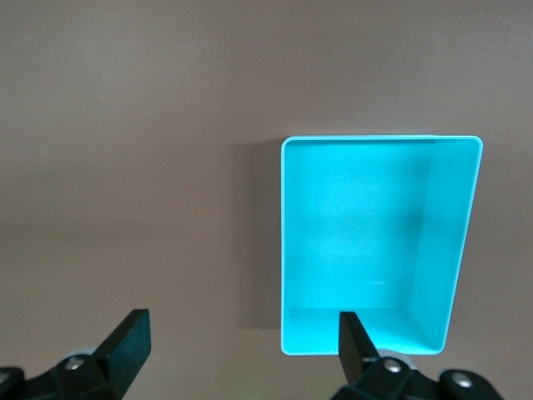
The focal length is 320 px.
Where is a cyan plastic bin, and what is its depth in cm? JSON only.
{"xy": [376, 207], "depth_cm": 51.4}
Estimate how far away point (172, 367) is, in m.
0.607
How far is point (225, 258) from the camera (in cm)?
54.2
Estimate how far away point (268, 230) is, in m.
0.527
